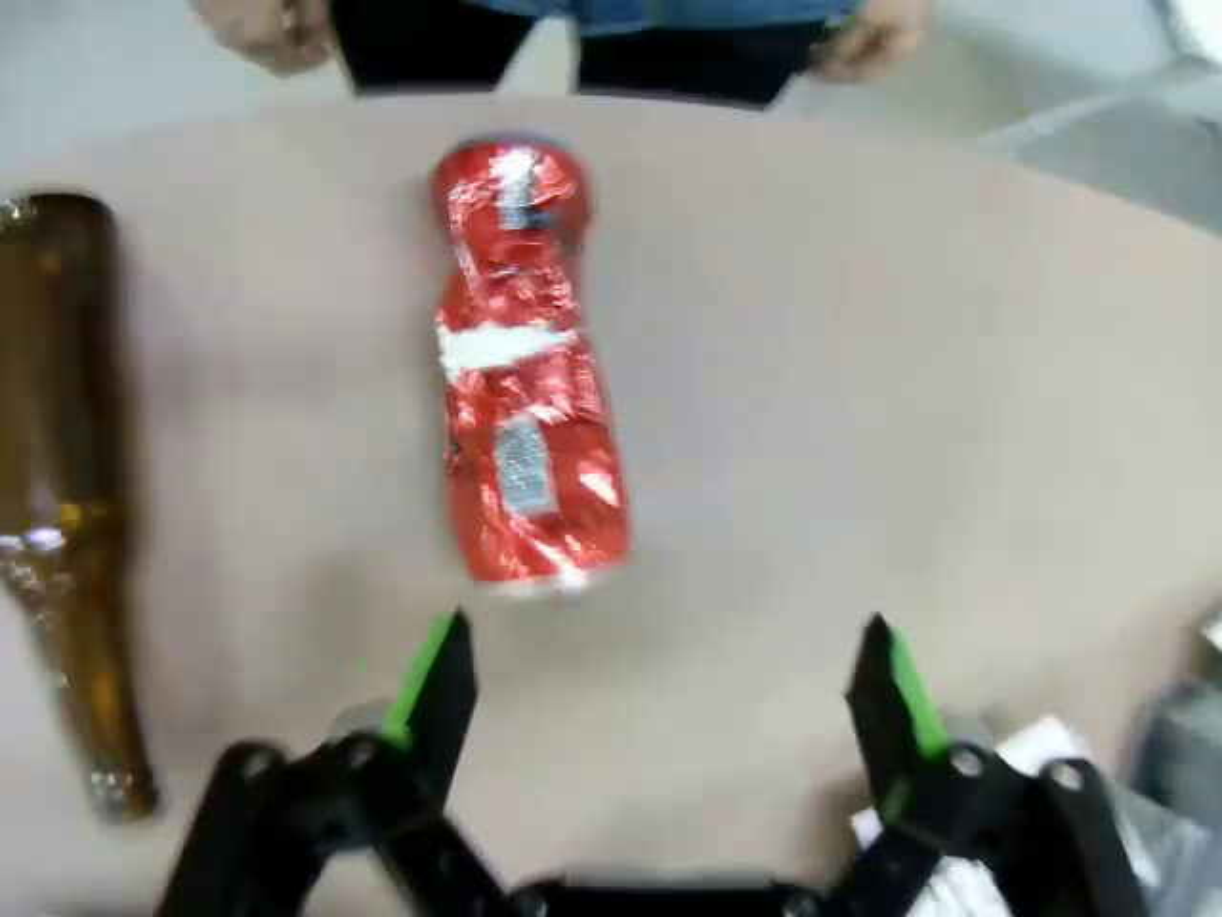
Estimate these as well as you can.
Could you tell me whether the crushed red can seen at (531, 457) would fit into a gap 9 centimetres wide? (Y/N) Y
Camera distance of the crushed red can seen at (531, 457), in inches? 7.4 inches
